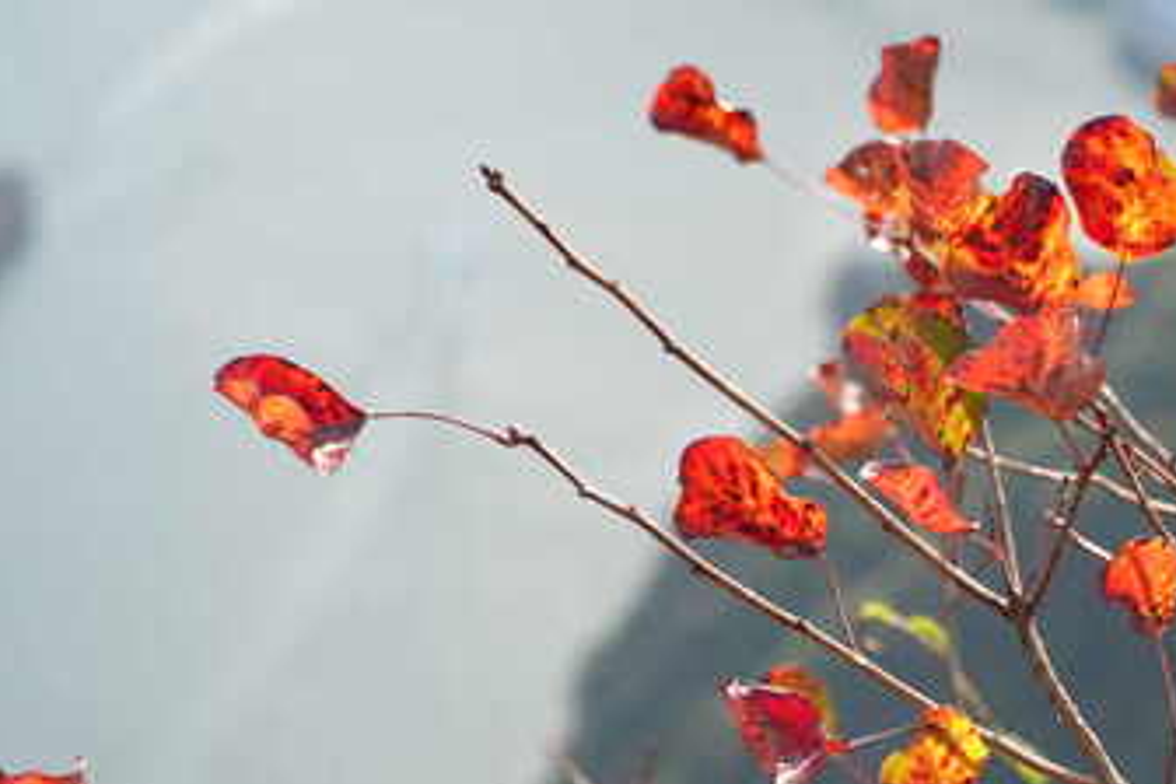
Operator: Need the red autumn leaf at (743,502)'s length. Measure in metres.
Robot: 0.050 m or so.
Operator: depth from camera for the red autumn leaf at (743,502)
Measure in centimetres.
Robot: Estimated at 100.8 cm.
